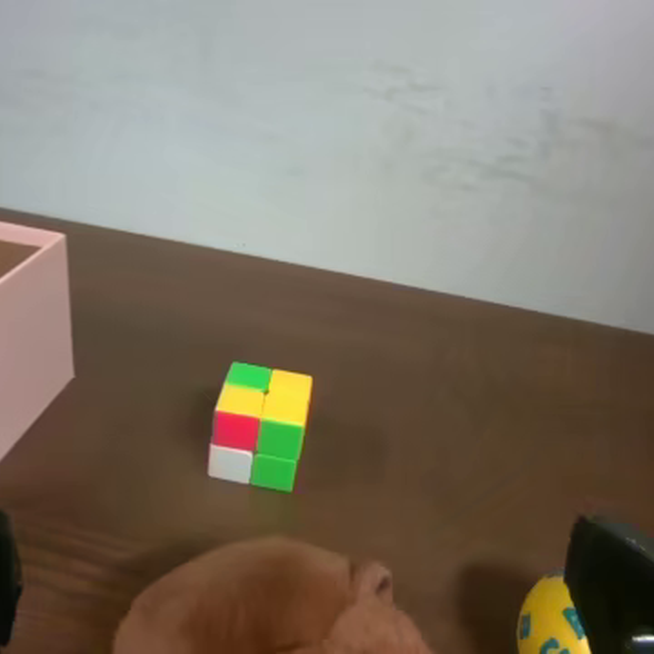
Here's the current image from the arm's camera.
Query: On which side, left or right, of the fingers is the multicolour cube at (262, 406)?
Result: left
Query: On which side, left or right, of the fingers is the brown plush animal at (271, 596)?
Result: left
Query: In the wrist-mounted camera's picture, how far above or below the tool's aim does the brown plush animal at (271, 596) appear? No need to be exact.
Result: 107 millimeters down
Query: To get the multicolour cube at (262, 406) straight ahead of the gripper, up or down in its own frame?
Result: down
